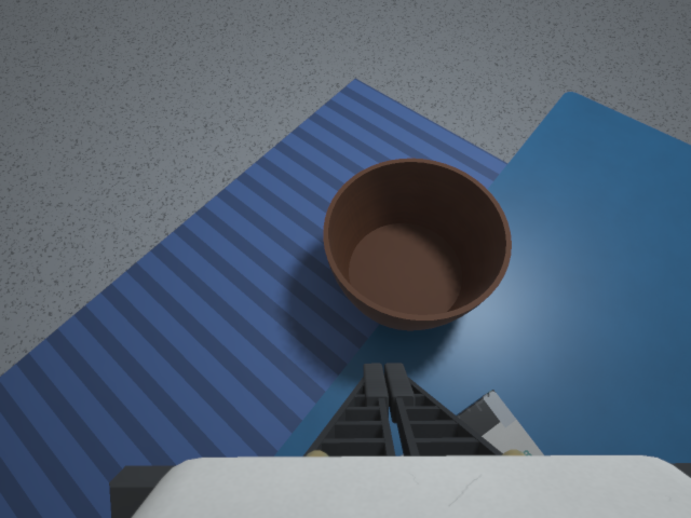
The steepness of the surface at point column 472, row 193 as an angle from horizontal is 85 degrees.
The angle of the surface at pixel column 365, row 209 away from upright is 13 degrees.
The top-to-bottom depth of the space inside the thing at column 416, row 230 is 6.5 cm.
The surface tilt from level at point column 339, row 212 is 83 degrees.
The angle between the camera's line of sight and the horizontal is 63 degrees.
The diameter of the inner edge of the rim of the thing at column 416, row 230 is 11.8 cm.
